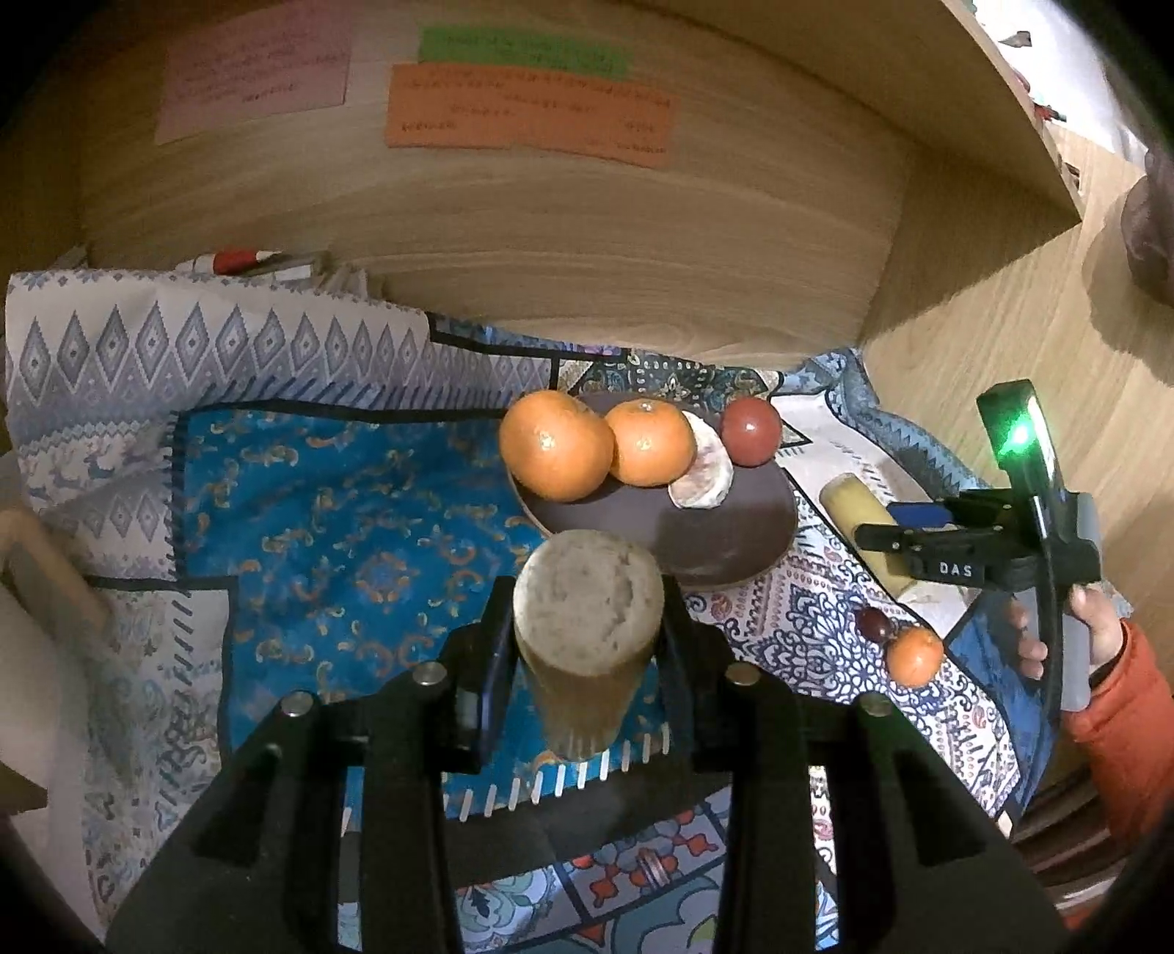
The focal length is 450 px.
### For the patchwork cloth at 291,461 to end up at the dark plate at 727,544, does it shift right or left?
right

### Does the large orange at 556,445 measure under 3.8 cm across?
no

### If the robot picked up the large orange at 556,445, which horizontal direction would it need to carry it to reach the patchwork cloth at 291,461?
left

